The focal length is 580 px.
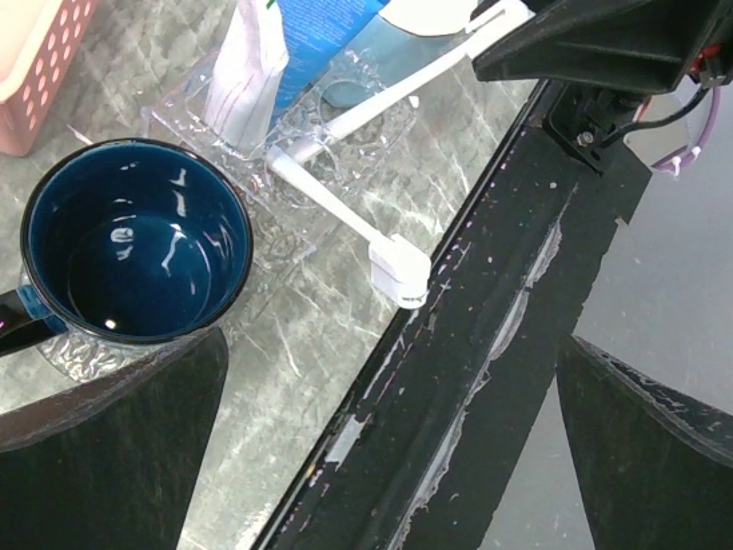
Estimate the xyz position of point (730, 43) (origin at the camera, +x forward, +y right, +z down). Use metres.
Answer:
(0.198, 0.133, -0.084)

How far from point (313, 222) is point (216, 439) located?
14.2 centimetres

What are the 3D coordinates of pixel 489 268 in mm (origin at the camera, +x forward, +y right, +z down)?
(413, 90, -4)

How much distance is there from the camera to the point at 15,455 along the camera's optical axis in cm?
7.5

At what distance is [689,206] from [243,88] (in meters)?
0.442

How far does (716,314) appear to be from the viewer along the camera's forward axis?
490mm

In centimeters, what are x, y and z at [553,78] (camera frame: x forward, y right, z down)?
(23.3, 7.8, -8.2)

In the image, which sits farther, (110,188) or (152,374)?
(110,188)

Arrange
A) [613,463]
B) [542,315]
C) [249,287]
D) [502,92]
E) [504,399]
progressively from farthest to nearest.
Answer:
[502,92] > [542,315] > [504,399] > [249,287] > [613,463]

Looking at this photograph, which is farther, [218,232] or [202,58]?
[202,58]

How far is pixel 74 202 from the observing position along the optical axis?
0.268 metres

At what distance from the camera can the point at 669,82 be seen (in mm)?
220

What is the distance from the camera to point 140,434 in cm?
10.8

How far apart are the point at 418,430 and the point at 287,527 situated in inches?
3.81

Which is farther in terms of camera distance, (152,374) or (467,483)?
(467,483)

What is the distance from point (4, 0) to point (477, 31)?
0.269 m

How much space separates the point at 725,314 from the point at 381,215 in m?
0.339

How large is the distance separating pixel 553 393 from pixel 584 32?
10.65 inches

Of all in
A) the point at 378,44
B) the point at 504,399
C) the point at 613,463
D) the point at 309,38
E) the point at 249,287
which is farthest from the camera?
the point at 504,399

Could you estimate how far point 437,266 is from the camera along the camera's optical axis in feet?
1.309

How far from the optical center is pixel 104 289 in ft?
1.015

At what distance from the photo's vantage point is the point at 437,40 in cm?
30.5

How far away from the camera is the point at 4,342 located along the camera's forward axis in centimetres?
24.8
